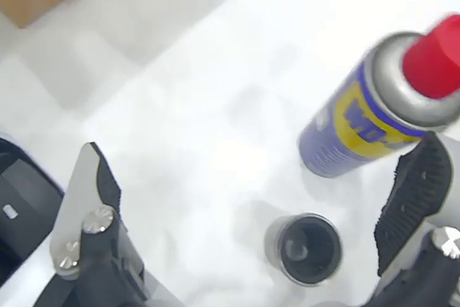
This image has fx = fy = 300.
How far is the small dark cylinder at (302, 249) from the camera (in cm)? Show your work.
True size ≈ 5.0 cm
Endpoints: (283, 273), (326, 220)
Size in pixels = √((326 − 283)² + (273 − 220)²) = 68 px
Depth = focal length × true size ÷ size in pixels = 300 × 5.0 ÷ 68 = 22.1 cm
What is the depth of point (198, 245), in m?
0.278
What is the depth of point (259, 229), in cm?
28.6
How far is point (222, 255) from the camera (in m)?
0.277
